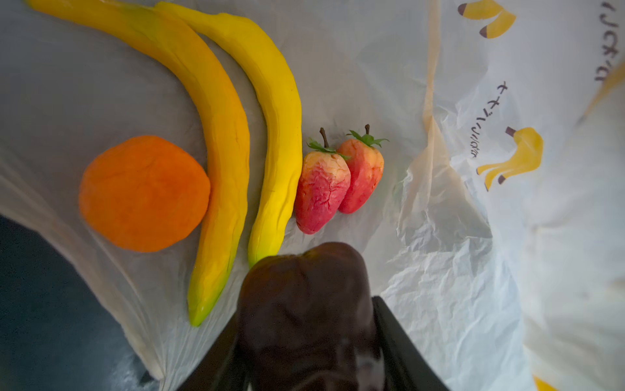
- From the camera's viewpoint, is pixel (334, 127) closer in than pixel (256, 148)? True or false?
- false
- Straight-line distance, pixel (245, 169) to pixel (334, 127) (cm)?
- roughly 12 centimetres
- Can you see whether pixel (245, 169) or pixel (320, 214) is farther from the camera?
- pixel (320, 214)
- Where along the depth axis is pixel (367, 211), counting from the camera (cm)?
- roughly 26 centimetres
- Please give distance of pixel (139, 178) from pixel (134, 106). Answer in cm.
- roughly 5 centimetres
- What depth does the camera see pixel (134, 106) at (cm)?
- roughly 13 centimetres
- Depth estimate for pixel (139, 178), please. Answer in cm.
- roughly 11 centimetres
